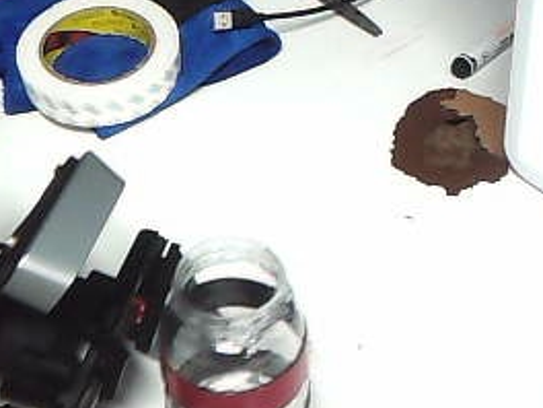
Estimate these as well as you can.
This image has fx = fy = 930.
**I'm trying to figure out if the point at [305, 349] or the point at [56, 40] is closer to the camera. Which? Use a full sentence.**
Of the point at [305, 349] and the point at [56, 40], the lower depth value goes to the point at [305, 349].

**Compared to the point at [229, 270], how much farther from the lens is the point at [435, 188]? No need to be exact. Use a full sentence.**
In this image, the point at [435, 188] is behind the point at [229, 270] by roughly 20 cm.

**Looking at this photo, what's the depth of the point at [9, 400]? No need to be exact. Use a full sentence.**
The range from the camera to the point at [9, 400] is 41 cm.

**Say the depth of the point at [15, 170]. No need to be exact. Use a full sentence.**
The z-distance from the camera to the point at [15, 170] is 64 cm.

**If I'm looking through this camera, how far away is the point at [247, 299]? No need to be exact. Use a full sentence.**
The camera is separated from the point at [247, 299] by 40 cm.

